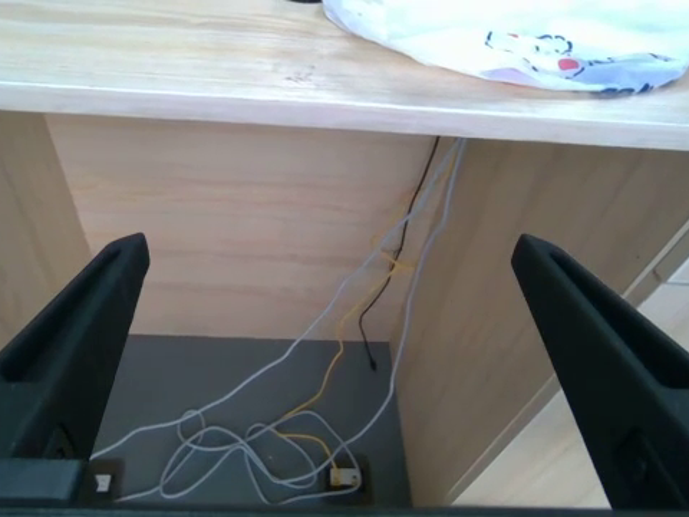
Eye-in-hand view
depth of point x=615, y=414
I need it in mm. 97 mm.
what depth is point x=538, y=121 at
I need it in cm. 30.6 cm.
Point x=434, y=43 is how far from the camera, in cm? 33.9 cm.
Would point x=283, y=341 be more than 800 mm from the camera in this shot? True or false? True.
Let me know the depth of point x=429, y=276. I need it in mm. 1007 mm.
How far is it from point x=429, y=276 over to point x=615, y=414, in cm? 91.8 cm.
